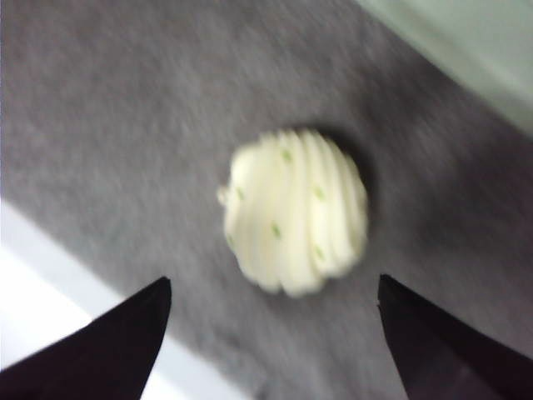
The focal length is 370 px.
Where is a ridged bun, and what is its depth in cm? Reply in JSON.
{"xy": [296, 212], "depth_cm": 12.8}
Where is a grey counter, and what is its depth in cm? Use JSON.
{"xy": [126, 109], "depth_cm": 15.7}
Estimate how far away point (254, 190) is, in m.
0.132
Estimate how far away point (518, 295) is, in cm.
14.7
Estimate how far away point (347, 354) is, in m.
0.159
